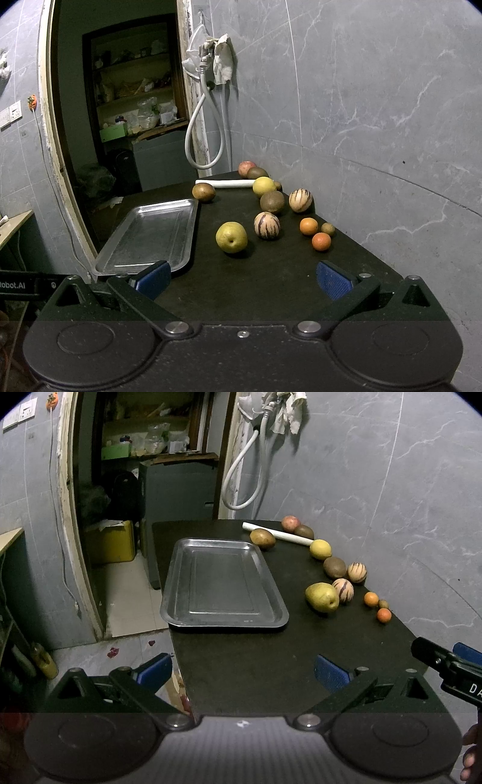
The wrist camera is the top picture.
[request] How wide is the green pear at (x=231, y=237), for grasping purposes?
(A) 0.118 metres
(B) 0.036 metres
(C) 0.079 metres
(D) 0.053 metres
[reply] D
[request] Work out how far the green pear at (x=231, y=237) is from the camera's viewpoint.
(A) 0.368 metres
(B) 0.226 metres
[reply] A
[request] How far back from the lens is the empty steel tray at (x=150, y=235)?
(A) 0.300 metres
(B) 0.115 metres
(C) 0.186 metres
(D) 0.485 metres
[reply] D
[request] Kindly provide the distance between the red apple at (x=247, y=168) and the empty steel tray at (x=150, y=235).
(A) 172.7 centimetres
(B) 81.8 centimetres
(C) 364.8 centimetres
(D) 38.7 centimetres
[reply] D
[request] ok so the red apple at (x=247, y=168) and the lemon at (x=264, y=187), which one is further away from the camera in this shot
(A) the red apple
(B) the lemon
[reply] A
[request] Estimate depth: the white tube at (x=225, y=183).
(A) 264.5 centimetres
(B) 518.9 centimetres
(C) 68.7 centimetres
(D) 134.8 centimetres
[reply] C
